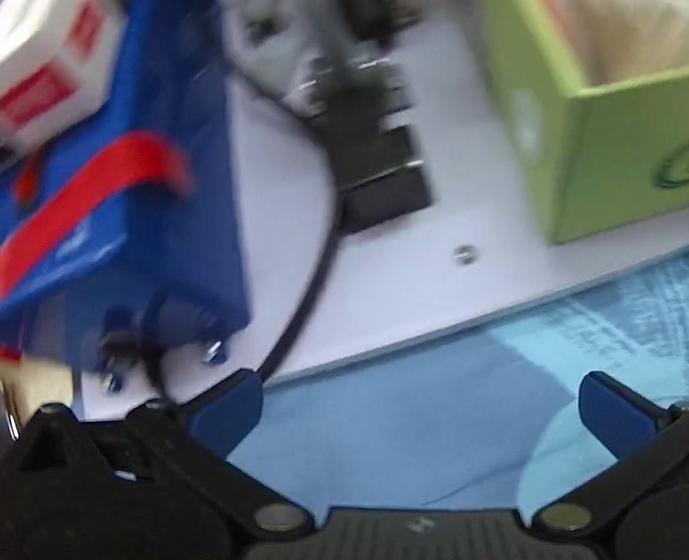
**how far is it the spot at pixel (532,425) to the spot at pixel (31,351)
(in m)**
0.197 metres

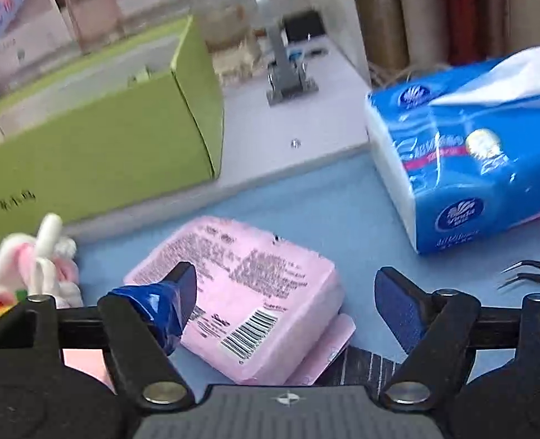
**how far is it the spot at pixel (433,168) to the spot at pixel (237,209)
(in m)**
0.147 metres

